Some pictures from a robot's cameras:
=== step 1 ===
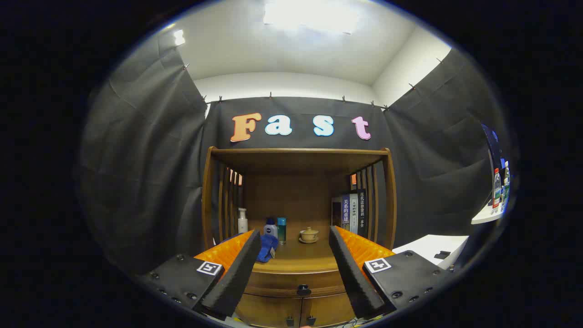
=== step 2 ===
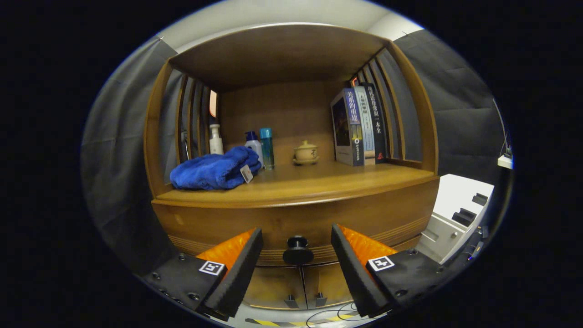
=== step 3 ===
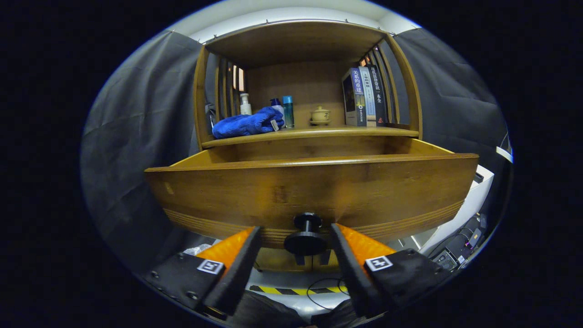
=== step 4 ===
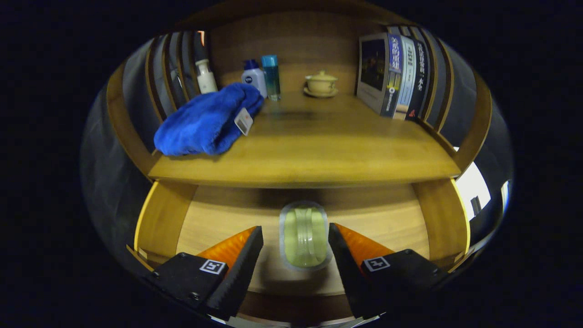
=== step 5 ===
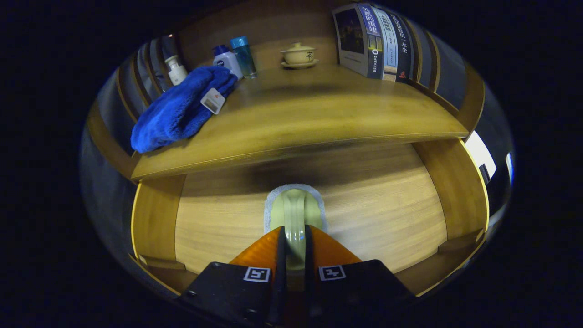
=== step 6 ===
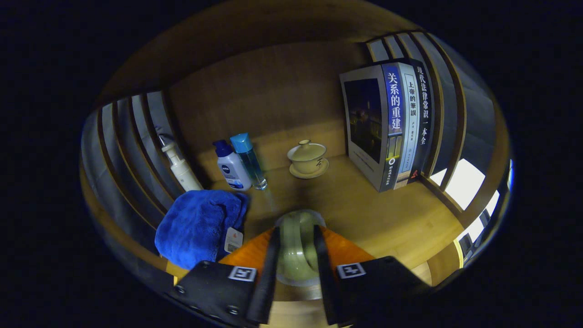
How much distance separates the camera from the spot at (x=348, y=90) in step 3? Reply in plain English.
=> Depth: 46.4 centimetres.
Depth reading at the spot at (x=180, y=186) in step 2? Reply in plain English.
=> The depth is 23.6 centimetres.
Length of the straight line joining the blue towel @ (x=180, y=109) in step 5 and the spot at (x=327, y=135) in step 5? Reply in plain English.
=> The distance is about 16.2 centimetres.
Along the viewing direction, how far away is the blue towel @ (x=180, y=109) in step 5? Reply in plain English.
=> That's 11.5 centimetres.
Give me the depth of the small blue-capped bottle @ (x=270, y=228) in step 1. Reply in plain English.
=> I'd say 61.6 centimetres.
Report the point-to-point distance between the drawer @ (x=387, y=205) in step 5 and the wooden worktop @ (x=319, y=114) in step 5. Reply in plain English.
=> Around 17.4 centimetres.
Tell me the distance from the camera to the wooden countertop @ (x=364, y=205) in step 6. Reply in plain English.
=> Roughly 23.4 centimetres.
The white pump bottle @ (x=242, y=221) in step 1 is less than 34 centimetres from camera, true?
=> No
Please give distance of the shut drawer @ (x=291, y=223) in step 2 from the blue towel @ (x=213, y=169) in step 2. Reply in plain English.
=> Just about 16.3 centimetres.
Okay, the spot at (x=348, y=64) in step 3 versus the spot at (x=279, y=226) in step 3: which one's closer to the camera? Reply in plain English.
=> The spot at (x=279, y=226) in step 3 is nearer.
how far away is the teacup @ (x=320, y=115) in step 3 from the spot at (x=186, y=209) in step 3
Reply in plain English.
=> ~54.4 centimetres
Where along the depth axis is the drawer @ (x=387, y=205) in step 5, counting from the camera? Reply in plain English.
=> It's 18.6 centimetres away.
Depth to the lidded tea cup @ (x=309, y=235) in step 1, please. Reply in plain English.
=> Close to 60.3 centimetres.
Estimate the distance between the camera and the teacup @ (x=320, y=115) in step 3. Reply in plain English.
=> The camera is 53.6 centimetres from the teacup @ (x=320, y=115) in step 3.
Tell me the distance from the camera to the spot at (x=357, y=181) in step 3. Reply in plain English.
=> Somewhere near 12.7 centimetres.
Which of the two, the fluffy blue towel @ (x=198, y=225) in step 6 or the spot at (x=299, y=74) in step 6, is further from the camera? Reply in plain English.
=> That's the spot at (x=299, y=74) in step 6.
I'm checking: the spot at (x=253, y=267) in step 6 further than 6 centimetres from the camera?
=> Yes
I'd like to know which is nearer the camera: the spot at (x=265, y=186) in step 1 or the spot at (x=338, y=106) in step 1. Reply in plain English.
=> It's the spot at (x=265, y=186) in step 1.
